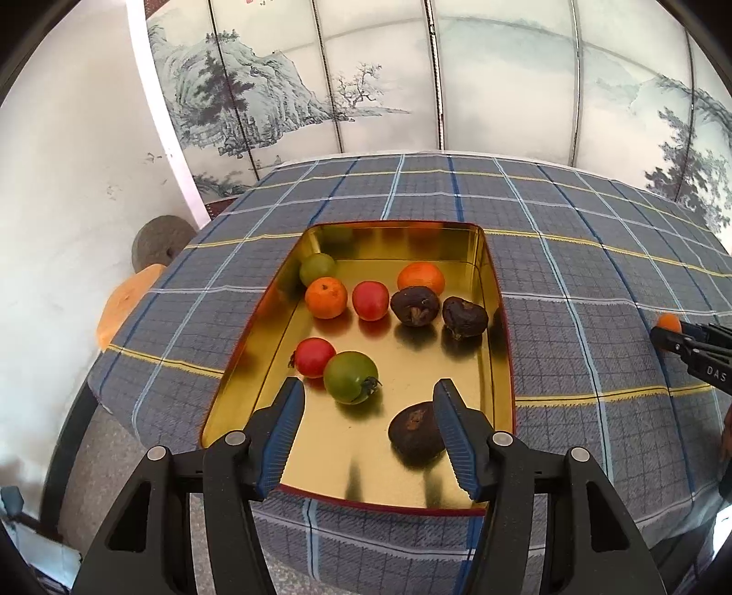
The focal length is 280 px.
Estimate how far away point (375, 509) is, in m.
0.106
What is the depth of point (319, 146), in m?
1.120
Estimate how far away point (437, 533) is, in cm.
12.5
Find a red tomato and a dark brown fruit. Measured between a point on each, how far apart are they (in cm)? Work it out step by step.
Red tomato: at (369, 298), depth ≈ 22.9 cm
Dark brown fruit: at (415, 306), depth ≈ 21.2 cm
Gap in the image plane ≈ 3.5 cm
Depth gap = 22.9 - 21.2 = 1.7 cm
Total distance = sqrt(gap in the image plane^2 + depth gap^2) = sqrt(3.5^2 + 1.7^2) = 3.9 cm
